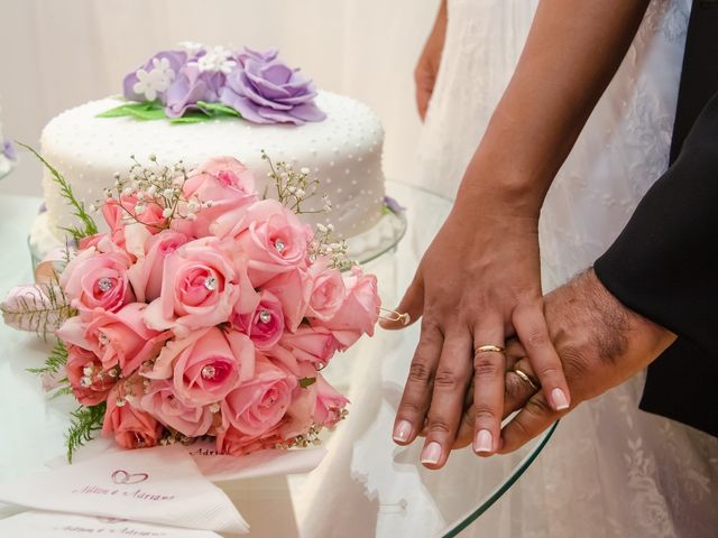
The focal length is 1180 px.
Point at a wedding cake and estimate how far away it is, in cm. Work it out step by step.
Position in the image: (222, 124)
Edge pixels: (44, 131), (380, 145)
Size in pixels = √((380 - 44)² + (145 - 131)²) = 336 px
Real size ≈ 28.0 cm
Distance = focal length · real size / size in pixels = 1180 · 28.0 / 336 = 98.3 cm
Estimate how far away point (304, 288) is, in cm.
67.8
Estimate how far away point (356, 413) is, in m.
0.815
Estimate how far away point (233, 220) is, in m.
0.676
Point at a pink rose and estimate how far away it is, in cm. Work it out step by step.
Position in the image: (205, 364)
Edge pixels: (144, 376), (254, 353)
Size in pixels = √((254 - 144)² + (376 - 353)²) = 112 px
Real size ≈ 6.3 cm
Distance = focal length · real size / size in pixels = 1180 · 6.3 / 112 = 66.4 cm
